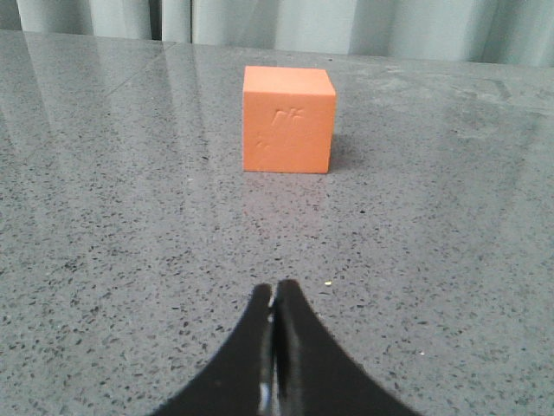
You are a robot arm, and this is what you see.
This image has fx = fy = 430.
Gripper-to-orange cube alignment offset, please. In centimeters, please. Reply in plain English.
Adjust 0.5 cm right and 2.0 cm up.
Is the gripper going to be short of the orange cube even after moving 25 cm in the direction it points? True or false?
False.
